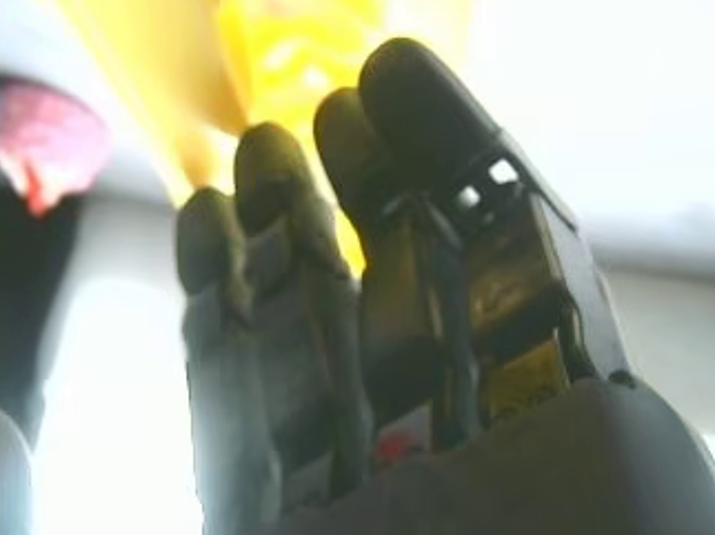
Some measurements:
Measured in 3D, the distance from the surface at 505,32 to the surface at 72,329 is 0.38 metres.
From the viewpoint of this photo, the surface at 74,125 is 0.38 metres away.
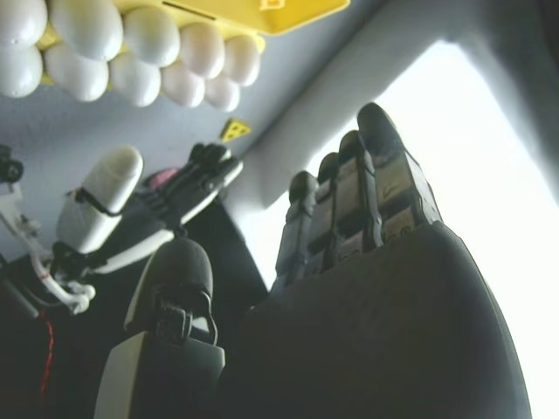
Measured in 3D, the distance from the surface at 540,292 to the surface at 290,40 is 0.42 metres.
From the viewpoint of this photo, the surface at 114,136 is 0.33 metres away.
